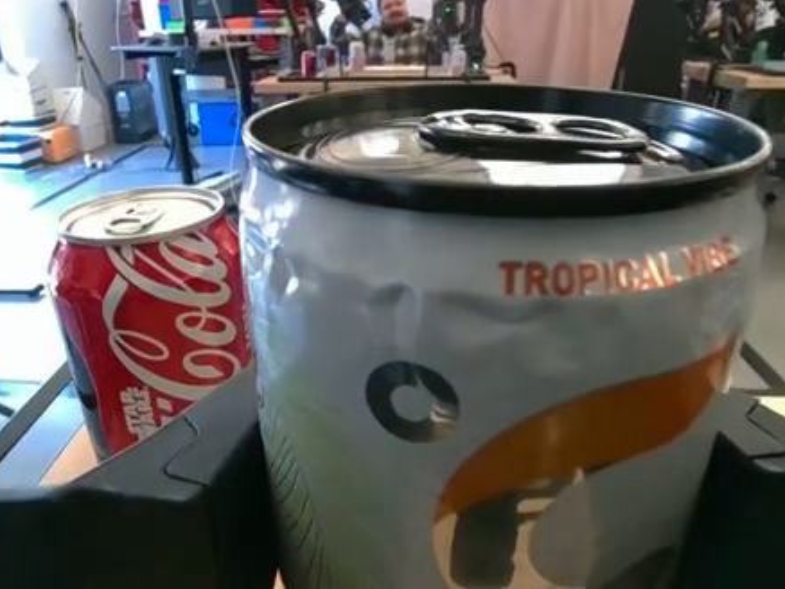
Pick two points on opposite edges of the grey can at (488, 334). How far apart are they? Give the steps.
Real span ≈ 5.5 cm
Opposite edges: (252, 334), (740, 334)
Span in the image = 740 − 252 = 488 px
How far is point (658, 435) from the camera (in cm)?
6.2
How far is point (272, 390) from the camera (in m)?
0.07
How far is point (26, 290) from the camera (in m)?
2.71
